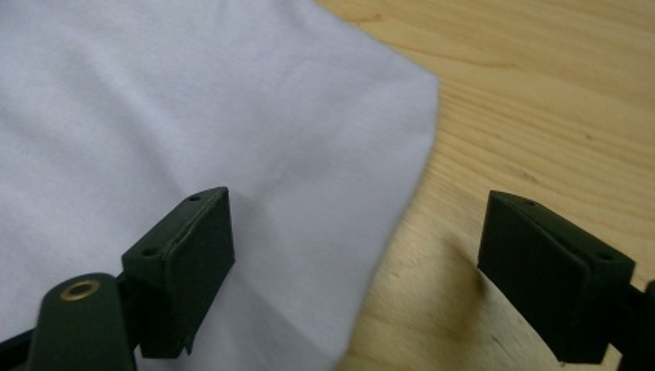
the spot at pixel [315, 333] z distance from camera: 3.8 in
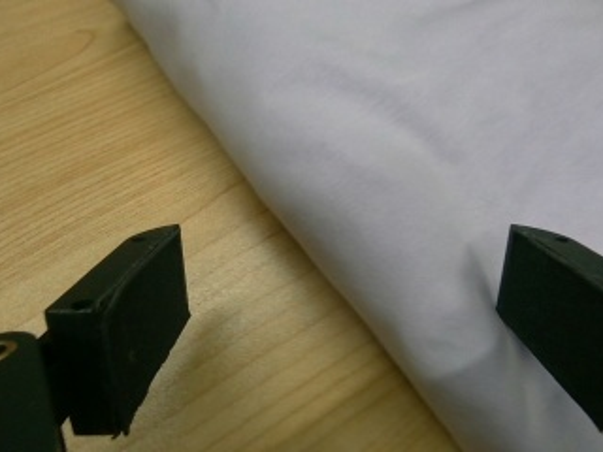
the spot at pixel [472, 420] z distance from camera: 3.3 in
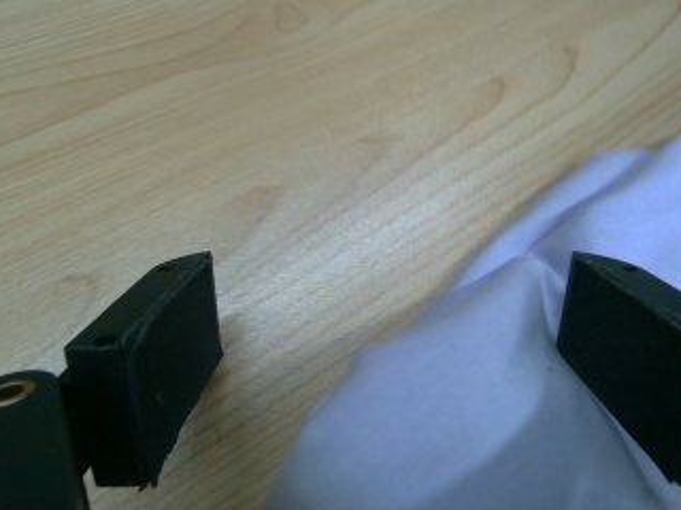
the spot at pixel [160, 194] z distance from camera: 4.8 in
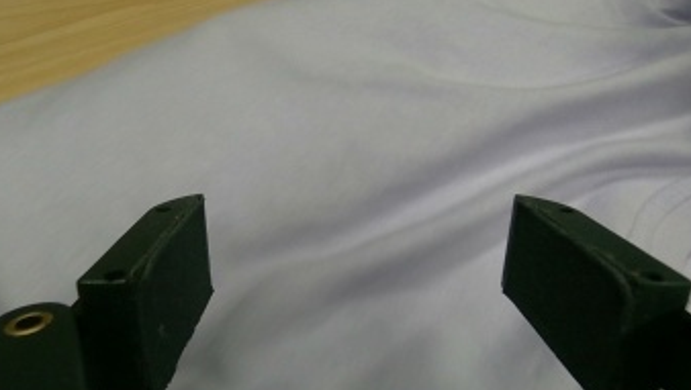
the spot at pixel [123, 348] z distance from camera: 2.6 in
